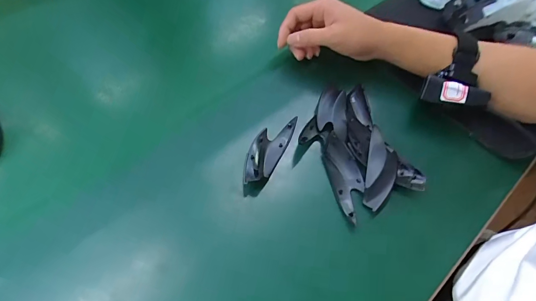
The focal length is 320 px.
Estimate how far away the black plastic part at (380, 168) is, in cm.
34.8
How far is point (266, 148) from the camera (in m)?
0.34
